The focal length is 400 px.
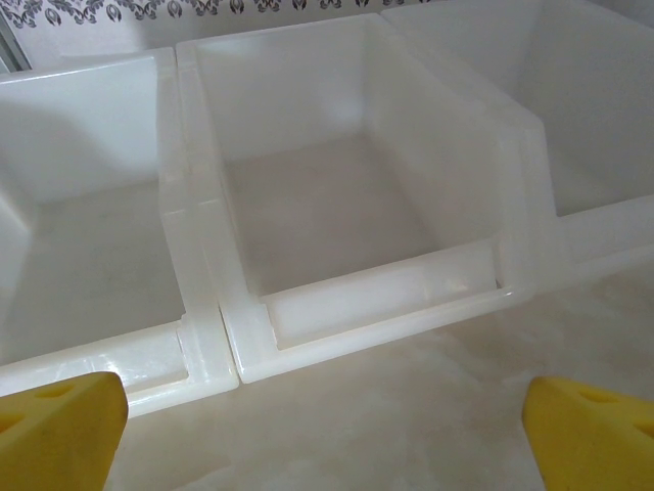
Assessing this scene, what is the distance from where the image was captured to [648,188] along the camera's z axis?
220mm

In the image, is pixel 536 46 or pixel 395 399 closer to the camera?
pixel 395 399

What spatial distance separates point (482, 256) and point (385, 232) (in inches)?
3.00

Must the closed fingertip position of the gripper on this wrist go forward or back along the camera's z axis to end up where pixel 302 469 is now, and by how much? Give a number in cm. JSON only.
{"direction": "forward", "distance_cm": 5.4}

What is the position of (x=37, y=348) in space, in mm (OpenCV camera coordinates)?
(-134, 47, 188)

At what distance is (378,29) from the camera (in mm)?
225

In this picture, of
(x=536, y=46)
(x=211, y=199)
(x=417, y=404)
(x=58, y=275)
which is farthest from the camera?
(x=536, y=46)

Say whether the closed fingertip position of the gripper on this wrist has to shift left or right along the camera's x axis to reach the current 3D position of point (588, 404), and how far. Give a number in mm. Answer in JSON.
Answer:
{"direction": "right", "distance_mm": 50}

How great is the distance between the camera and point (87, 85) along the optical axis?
215 mm

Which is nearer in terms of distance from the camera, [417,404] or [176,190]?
[176,190]

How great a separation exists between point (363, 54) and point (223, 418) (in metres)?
0.218

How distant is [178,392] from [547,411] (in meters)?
0.115

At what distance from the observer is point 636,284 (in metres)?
0.191

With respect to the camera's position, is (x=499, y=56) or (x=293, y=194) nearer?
(x=293, y=194)

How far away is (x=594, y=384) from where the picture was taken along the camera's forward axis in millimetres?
161

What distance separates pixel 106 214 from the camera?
0.821 feet

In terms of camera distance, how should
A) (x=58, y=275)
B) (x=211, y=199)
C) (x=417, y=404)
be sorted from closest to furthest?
(x=211, y=199) < (x=417, y=404) < (x=58, y=275)

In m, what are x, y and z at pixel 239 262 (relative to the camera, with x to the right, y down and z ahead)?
(-0.027, 0.005, 0.136)

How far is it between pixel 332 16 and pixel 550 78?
0.218 meters

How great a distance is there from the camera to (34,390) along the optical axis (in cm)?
8.1

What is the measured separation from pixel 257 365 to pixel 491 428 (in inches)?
3.66

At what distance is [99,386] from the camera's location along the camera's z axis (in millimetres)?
85

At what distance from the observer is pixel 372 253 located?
0.217 m

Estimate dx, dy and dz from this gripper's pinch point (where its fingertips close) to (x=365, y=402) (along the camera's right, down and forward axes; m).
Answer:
(0.018, 0.028, 0.069)

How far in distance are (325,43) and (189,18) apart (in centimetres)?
22.0

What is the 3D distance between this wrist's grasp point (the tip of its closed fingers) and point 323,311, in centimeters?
5.3

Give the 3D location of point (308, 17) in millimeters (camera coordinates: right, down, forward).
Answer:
(-12, -223, 385)
